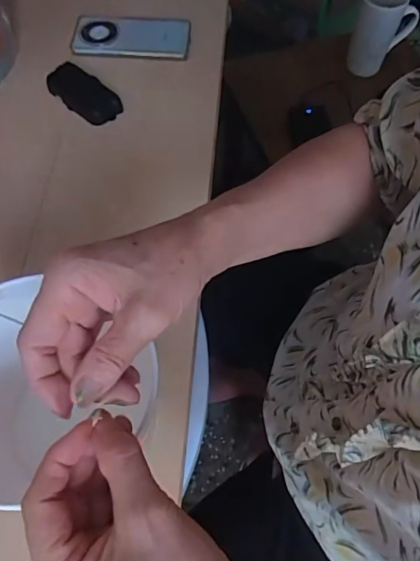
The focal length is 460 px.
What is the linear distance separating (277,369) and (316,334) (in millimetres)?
57

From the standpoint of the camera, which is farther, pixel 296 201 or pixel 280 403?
pixel 280 403

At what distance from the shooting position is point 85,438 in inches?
9.67

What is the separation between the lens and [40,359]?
0.255 meters

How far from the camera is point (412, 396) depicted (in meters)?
0.268

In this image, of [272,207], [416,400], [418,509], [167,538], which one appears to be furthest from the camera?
[272,207]

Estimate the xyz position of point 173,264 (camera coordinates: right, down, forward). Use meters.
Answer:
(-0.020, -0.008, 0.260)

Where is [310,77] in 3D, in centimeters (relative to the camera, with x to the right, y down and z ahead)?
(19.4, -38.7, 90.5)

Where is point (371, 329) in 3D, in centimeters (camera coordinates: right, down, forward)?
(11.2, 3.4, 31.3)

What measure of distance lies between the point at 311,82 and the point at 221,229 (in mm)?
736

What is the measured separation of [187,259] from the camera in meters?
0.265

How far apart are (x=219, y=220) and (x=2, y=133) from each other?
67.1 centimetres

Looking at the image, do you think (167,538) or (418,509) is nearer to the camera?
(167,538)

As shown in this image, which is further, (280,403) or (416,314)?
(280,403)

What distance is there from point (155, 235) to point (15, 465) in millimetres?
217

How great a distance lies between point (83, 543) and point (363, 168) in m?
0.329

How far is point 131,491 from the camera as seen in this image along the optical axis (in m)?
0.224

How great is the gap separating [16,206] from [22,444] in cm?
61.7

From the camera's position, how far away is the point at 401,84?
0.362 meters

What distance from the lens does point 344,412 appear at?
0.365 meters

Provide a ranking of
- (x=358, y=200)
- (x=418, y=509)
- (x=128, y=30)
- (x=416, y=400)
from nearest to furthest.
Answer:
(x=418, y=509) < (x=416, y=400) < (x=358, y=200) < (x=128, y=30)

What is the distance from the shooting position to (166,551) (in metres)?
0.210

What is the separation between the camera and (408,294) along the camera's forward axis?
0.286 m
